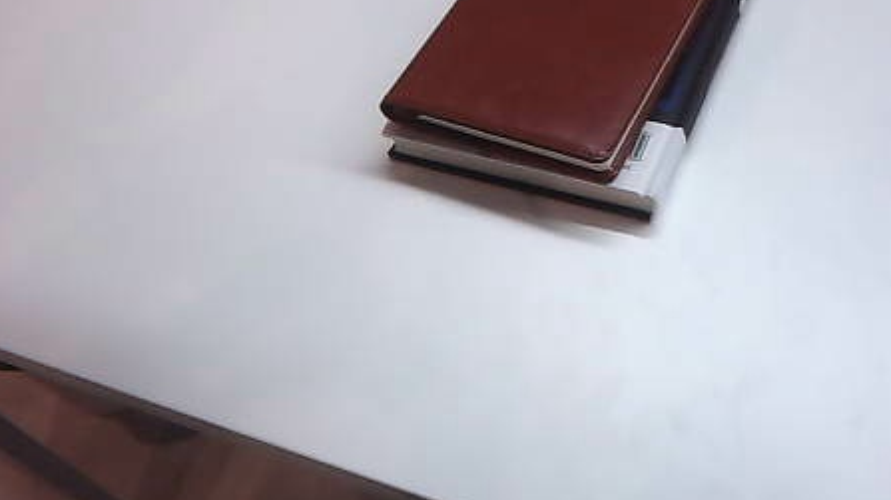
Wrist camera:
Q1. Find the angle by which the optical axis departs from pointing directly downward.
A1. 37 degrees.

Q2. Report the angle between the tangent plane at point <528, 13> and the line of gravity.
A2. 90 degrees.

